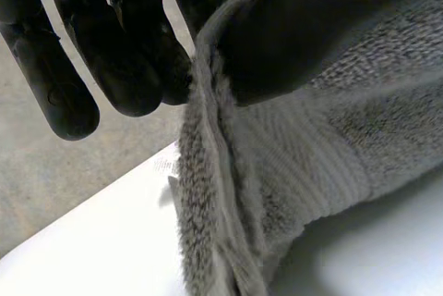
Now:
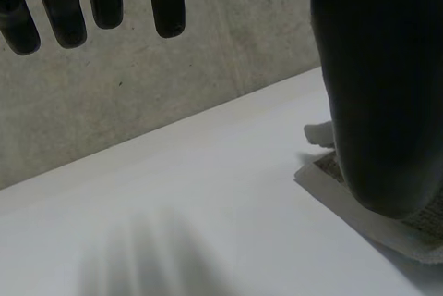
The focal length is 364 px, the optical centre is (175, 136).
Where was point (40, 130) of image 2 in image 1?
[63, 162]
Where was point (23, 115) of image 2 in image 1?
[42, 149]
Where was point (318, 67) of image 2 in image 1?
hidden
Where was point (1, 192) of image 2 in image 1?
[36, 236]
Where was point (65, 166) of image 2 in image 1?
[97, 194]
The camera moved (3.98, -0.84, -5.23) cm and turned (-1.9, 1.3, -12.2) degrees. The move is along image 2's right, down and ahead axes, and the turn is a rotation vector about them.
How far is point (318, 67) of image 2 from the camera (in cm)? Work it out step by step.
Same point in image 1: hidden, so can't triangulate
Depth: about 69.5 cm
